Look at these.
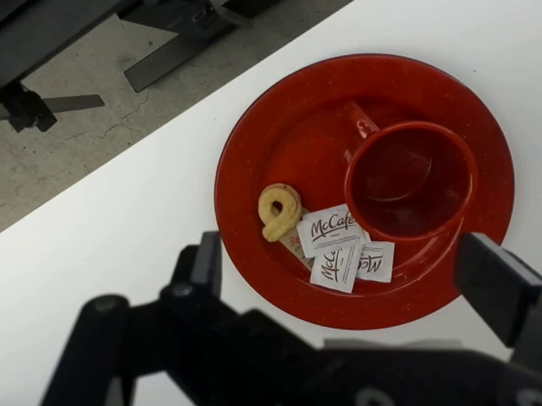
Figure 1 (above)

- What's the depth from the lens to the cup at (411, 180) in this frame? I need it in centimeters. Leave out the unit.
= 41
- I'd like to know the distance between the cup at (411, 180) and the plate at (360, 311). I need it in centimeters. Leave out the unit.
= 15
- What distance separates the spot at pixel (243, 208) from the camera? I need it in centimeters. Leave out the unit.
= 43
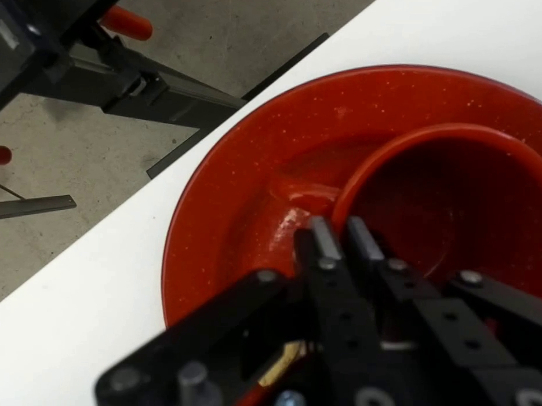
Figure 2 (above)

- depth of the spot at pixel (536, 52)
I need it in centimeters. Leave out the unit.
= 24
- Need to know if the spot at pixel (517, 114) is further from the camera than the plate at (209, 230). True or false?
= false
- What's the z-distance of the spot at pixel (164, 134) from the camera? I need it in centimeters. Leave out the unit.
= 128
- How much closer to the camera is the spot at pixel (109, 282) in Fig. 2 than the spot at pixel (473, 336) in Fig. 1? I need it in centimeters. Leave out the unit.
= 15
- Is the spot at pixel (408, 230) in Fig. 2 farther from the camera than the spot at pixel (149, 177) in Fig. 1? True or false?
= false
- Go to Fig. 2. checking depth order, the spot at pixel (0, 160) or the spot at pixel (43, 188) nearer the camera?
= spot at pixel (0, 160)
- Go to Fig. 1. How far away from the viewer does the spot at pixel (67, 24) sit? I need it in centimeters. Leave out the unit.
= 37
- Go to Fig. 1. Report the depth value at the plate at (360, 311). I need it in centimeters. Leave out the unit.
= 45
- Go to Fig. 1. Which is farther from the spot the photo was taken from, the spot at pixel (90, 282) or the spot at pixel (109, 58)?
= spot at pixel (109, 58)
